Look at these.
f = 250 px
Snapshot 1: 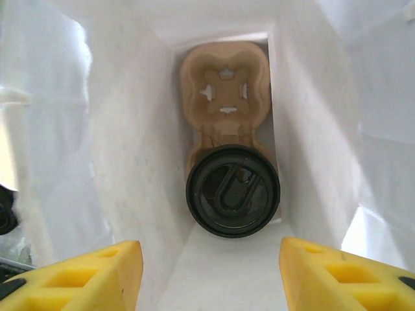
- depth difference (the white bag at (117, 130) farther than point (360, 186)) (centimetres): 4.9
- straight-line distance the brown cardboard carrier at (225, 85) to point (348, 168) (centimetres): 22.6
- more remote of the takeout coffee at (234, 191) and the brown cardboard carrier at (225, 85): brown cardboard carrier
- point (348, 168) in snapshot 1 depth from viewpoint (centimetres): 13.5
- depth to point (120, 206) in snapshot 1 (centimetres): 16.5
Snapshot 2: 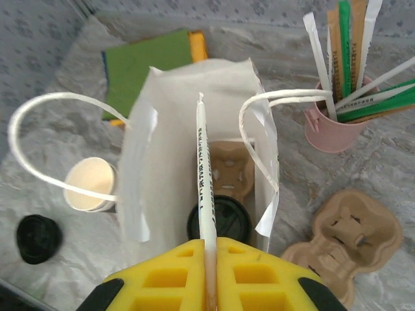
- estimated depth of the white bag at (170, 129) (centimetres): 34.9
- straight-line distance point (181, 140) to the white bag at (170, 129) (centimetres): 5.1
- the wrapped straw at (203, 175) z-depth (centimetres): 10.8
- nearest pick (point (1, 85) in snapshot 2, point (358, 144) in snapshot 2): point (358, 144) in snapshot 2
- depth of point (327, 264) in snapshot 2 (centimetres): 36.0
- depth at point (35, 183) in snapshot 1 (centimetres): 10.4
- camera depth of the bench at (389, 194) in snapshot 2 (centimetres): 42.0
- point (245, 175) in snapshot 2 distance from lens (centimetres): 44.4
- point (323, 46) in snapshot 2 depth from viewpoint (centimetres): 55.0
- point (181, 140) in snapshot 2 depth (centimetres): 39.8
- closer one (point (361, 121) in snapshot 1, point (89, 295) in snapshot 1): point (89, 295) in snapshot 1
